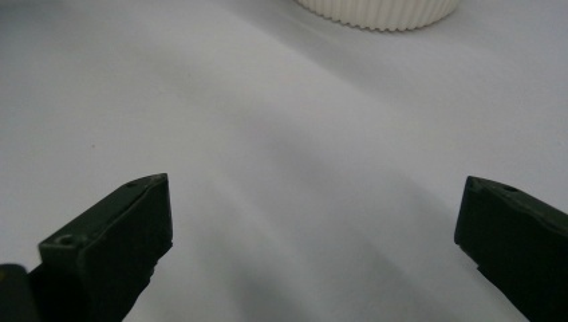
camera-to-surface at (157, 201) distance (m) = 0.08
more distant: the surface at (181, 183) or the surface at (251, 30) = surface at (251, 30)
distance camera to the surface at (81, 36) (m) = 0.23
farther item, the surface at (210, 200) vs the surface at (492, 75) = surface at (492, 75)
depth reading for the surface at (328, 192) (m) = 0.14
